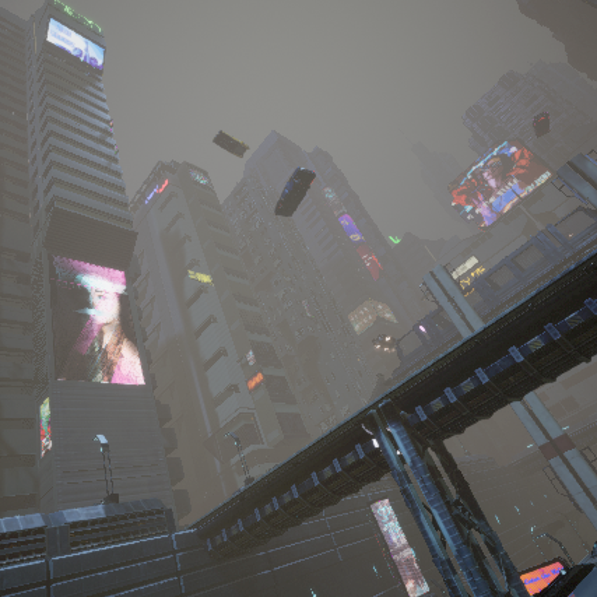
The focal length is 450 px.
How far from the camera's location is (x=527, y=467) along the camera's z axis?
59.5 metres

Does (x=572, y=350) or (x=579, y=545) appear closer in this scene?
(x=572, y=350)

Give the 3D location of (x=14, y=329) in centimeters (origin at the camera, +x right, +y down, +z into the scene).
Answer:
(-2592, 273, 3944)

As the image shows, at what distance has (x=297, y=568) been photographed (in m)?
27.1

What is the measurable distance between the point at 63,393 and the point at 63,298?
99.0 ft

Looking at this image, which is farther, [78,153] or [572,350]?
[78,153]

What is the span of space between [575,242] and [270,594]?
33.9m

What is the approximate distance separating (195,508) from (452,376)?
188ft

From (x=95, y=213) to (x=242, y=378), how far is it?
3081cm

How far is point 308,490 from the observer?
2015 cm

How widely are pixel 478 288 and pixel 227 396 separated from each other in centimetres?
3735

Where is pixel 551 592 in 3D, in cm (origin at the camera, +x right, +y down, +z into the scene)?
(610, 710, 1156)

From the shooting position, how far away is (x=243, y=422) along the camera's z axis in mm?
60685

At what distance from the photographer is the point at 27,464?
33.6 meters

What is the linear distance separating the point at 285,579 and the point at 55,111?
57.0 meters

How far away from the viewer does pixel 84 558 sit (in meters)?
19.5

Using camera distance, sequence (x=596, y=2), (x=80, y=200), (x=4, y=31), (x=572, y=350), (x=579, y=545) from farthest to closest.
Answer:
1. (x=4, y=31)
2. (x=579, y=545)
3. (x=596, y=2)
4. (x=80, y=200)
5. (x=572, y=350)

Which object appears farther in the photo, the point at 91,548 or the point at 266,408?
the point at 266,408

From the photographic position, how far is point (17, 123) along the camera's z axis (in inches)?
2240

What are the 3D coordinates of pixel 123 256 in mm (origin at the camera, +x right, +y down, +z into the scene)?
(-19713, -4791, 48944)

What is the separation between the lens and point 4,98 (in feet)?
192

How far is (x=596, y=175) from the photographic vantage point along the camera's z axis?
118ft

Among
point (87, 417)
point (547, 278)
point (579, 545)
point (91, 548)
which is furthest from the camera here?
point (579, 545)
